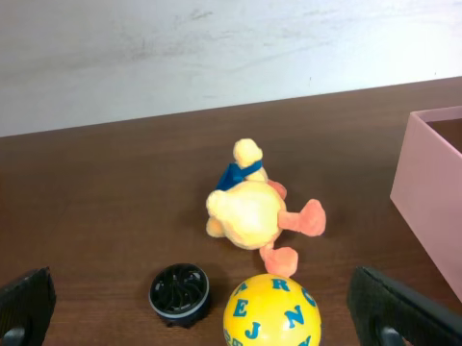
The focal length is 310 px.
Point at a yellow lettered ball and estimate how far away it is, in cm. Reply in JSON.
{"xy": [271, 313], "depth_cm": 20.6}
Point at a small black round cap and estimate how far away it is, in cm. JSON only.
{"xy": [179, 292], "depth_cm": 26.1}
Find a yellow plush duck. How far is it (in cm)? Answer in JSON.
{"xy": [250, 217], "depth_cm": 28.5}
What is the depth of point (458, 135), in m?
0.291
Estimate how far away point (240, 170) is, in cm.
32.5
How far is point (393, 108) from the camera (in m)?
0.508
